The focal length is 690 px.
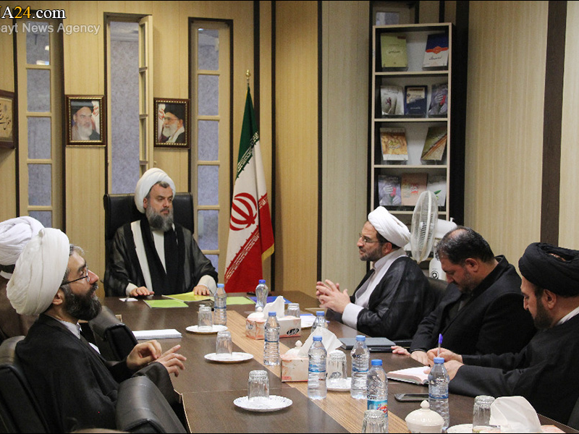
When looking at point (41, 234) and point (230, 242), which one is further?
point (230, 242)

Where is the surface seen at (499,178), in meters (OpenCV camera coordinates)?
(1.61, -0.30, 5.32)

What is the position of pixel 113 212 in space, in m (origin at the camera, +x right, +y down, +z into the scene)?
(-1.32, -0.04, 5.16)

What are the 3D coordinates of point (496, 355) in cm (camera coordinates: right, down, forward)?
(89, 60, 298)

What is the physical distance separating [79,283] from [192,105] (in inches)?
165

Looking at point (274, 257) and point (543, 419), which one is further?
point (274, 257)

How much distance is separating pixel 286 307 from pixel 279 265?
251cm

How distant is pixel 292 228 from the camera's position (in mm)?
6403

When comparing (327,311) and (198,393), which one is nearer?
(198,393)

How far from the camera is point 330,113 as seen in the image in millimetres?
5890

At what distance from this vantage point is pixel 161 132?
6.30 metres

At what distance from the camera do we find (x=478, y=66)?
5654 mm

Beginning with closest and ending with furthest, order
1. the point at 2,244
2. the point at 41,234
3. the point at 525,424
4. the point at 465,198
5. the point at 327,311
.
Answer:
the point at 525,424, the point at 41,234, the point at 2,244, the point at 327,311, the point at 465,198

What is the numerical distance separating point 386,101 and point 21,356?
4147mm

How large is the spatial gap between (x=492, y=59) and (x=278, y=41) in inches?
80.4

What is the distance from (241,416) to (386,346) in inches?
46.0

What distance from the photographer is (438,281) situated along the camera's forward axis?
4.04m

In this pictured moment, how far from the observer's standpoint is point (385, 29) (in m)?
5.70

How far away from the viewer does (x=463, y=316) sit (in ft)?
10.8

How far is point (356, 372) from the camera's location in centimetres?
239

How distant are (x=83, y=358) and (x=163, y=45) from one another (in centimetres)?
457

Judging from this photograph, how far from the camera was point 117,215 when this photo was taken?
5169mm

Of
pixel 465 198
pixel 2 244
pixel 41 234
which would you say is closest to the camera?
pixel 41 234
